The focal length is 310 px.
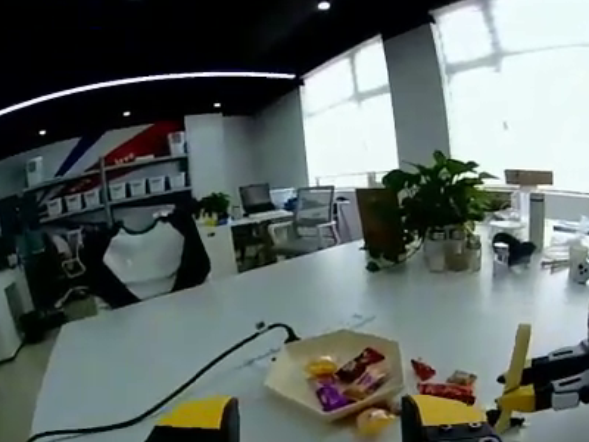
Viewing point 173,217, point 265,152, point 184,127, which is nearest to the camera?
point 173,217

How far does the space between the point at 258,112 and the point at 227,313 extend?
5.183 meters

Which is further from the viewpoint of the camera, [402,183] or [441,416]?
[402,183]

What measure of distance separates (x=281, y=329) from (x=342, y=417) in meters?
0.306

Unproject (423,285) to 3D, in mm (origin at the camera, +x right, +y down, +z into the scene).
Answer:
(346, 167, 769)

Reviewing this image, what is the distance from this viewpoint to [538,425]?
22.3 cm

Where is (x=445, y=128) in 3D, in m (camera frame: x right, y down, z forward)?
(1.308, -0.856, 2.438)

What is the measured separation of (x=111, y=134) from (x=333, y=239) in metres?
4.105

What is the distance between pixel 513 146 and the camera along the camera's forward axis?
1.969 metres

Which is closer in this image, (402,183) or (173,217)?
(402,183)

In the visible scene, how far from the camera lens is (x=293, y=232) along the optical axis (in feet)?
10.020

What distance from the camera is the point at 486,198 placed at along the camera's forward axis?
2.786 feet

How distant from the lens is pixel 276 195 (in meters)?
3.675

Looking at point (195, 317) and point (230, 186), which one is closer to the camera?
point (195, 317)

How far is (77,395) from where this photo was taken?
0.403 m

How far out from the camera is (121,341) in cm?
63.6

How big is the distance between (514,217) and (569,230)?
0.323 metres

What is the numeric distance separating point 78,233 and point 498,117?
17.548ft

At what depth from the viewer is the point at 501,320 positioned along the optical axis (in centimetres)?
49.9

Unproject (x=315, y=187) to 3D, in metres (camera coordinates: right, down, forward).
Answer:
(0.209, -0.332, 3.078)

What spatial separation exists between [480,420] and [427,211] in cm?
89.3

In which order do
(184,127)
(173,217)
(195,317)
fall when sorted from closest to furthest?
1. (195,317)
2. (173,217)
3. (184,127)

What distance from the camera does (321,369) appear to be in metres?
0.420
